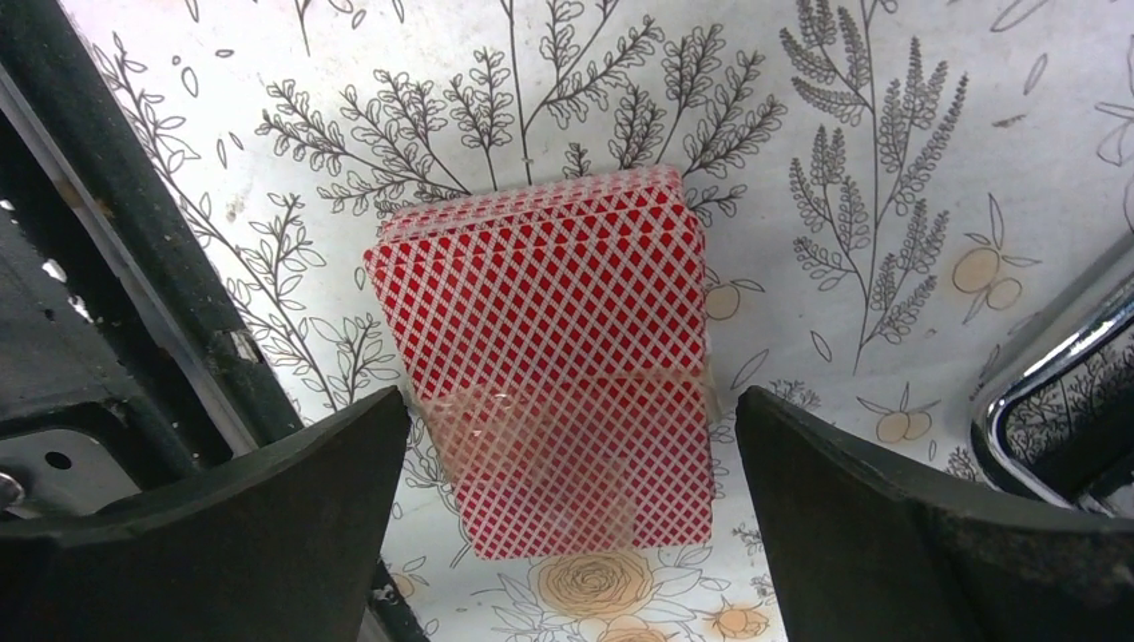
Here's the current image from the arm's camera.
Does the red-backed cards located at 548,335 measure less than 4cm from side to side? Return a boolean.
false
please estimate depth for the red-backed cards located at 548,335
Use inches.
around 4.8in
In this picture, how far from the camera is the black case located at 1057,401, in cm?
around 15.3cm
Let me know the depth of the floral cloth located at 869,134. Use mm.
around 120mm
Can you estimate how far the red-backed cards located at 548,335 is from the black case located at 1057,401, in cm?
around 13.9cm
